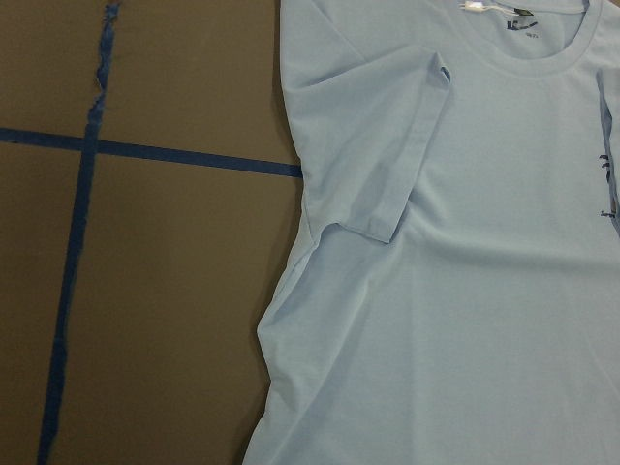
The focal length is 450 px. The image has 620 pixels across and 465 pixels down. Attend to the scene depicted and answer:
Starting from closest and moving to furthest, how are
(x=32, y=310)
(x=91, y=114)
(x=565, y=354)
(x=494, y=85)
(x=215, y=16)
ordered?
1. (x=32, y=310)
2. (x=91, y=114)
3. (x=215, y=16)
4. (x=565, y=354)
5. (x=494, y=85)

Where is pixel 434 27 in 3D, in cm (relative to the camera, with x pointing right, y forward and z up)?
(11.4, 41.4, 19.1)

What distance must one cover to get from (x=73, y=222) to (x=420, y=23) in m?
0.338

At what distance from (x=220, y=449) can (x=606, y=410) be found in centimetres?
33.0

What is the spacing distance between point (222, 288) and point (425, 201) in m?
0.182

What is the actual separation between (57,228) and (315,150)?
19.6 cm

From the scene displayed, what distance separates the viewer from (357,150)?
374 millimetres

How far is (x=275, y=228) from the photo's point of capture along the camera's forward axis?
0.348 m

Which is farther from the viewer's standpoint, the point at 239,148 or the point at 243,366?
the point at 239,148

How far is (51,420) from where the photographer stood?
0.950 feet

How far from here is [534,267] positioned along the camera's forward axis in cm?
39.4

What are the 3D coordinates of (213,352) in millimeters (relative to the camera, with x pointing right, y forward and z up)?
(-69, 321, -83)

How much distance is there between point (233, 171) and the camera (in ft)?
1.139

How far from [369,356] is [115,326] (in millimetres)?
184

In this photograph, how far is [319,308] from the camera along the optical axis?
339mm

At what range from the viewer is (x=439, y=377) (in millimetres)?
356

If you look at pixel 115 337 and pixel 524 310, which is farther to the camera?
pixel 524 310

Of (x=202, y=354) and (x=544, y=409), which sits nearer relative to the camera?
(x=202, y=354)

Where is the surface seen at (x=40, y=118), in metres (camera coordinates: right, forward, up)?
(-0.192, 0.319, 0.083)

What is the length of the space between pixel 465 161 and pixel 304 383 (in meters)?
0.233

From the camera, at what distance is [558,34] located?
45.1 cm

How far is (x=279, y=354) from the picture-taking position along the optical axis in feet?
1.072

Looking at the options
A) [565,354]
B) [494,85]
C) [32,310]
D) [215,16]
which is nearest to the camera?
[32,310]
